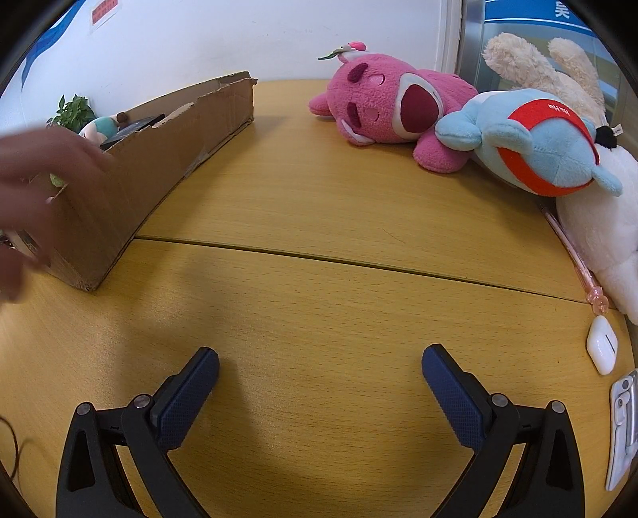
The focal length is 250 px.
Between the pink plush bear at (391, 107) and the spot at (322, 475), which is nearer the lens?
The spot at (322, 475).
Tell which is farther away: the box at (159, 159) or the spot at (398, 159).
The spot at (398, 159).
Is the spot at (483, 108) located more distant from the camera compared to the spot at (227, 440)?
Yes.
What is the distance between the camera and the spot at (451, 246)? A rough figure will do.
155 mm.
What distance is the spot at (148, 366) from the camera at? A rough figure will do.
106 mm.
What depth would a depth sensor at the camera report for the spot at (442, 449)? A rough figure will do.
81 mm.
